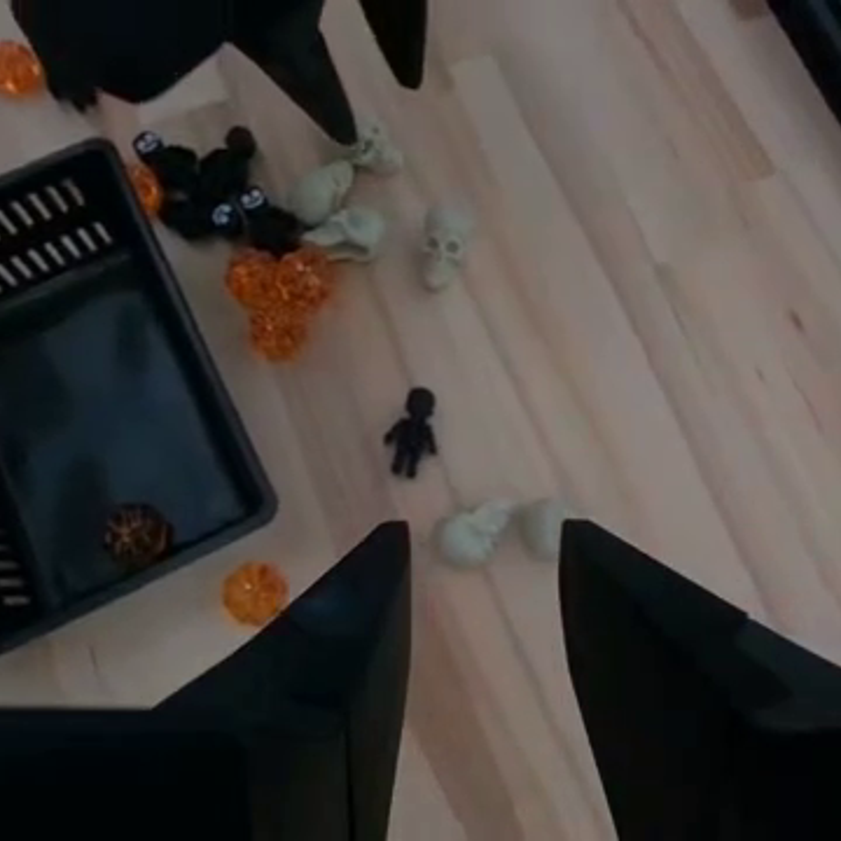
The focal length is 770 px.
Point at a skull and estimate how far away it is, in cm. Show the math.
Position in the image: (452, 223)
Endpoints: (443, 289), (451, 208)
Apparent size = sqrt((451 - 443)**2 + (289 - 208)**2) = 81 px
Physical size ~ 3.3 cm
Depth = focal length * physical size / apparent size = 770 * 3.3 / 81 = 31.4 cm
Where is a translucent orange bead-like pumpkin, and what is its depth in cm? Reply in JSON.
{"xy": [253, 596], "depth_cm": 27.7}
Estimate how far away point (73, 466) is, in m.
0.296
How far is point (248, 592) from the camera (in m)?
0.277
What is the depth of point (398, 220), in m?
0.328
